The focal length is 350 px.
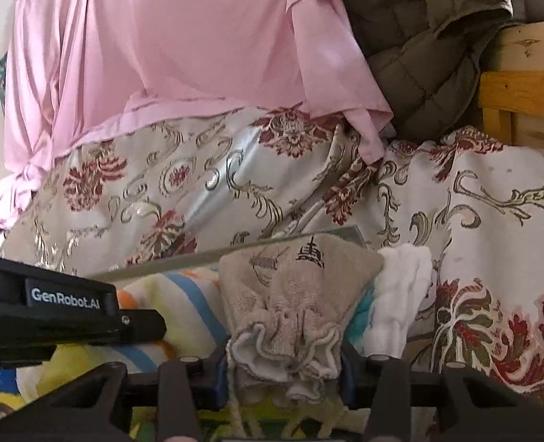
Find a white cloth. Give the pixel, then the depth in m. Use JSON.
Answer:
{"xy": [401, 295], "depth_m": 0.163}

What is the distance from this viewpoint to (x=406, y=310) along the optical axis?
16.1cm

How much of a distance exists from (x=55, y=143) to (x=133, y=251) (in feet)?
2.088

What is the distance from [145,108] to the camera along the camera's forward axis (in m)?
0.674

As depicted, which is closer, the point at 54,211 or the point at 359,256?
the point at 359,256

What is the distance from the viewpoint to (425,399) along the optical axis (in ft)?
0.255

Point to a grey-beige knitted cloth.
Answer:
(293,295)

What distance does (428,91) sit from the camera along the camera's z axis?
0.481 m

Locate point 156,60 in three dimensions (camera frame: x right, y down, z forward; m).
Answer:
(-0.307, -0.434, 0.829)

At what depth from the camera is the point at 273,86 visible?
2.705 feet

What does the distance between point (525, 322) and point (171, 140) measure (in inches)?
22.44

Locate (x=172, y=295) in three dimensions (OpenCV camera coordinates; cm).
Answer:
(-5.9, 4.3, 19.8)

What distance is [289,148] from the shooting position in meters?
0.503

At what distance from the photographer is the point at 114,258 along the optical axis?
0.442 m

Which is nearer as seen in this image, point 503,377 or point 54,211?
point 503,377

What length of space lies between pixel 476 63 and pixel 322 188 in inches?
12.18

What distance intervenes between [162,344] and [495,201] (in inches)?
10.14

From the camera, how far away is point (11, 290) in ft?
0.289

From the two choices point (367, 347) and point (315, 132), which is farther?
point (315, 132)
